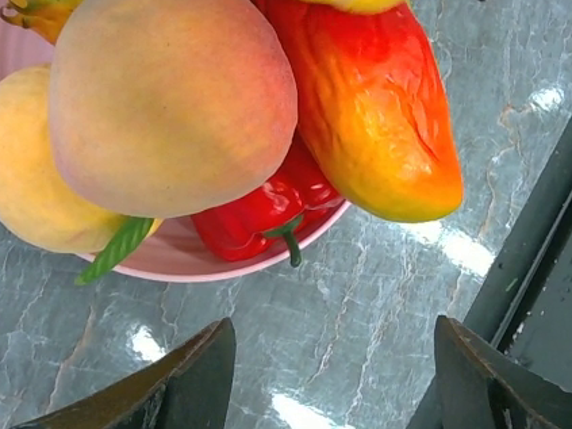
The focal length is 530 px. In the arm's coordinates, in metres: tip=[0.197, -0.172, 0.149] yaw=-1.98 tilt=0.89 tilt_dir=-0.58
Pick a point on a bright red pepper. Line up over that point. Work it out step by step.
Bright red pepper: at (240, 229)
Spot straight below the gripper: (281, 298)
Offset right in the image ≈ -0.024 m
Offset up in the image ≈ 0.032 m
Image right, in the arm's axes = (cos(yaw), sin(yaw)) = (cos(-1.98), sin(-1.98)) = (-0.398, -0.917)
Image up, in the arm's axes = (-sin(yaw), cos(yaw)) = (0.917, -0.398)
Move = offset right × image right + offset up × image up = -0.024 × (-0.398, -0.917) + 0.032 × (0.917, -0.398) = (0.039, 0.009) m
Goal = tip + move = (0.197, -0.172) + (0.039, 0.009) = (0.236, -0.163) m
Distance to move = √(0.039² + 0.009²) = 0.040 m
Lined up before the move (within 0.02 m)? 0.040 ≥ 0.02, so no
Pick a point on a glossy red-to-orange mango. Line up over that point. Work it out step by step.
Glossy red-to-orange mango: at (375, 118)
Spot straight below the gripper: (281, 298)
Offset right in the image ≈ 0.020 m
Offset up in the image ≈ 0.067 m
Image right, in the arm's axes = (cos(yaw), sin(yaw)) = (cos(-1.98), sin(-1.98)) = (-0.398, -0.917)
Image up, in the arm's axes = (-sin(yaw), cos(yaw)) = (0.917, -0.398)
Move = offset right × image right + offset up × image up = 0.020 × (-0.398, -0.917) + 0.067 × (0.917, -0.398) = (0.053, -0.045) m
Goal = tip + move = (0.197, -0.172) + (0.053, -0.045) = (0.250, -0.217) m
Distance to move = √(0.053² + (-0.045)²) = 0.070 m
Lined up before the move (within 0.02 m)? 0.070 ≥ 0.02, so no
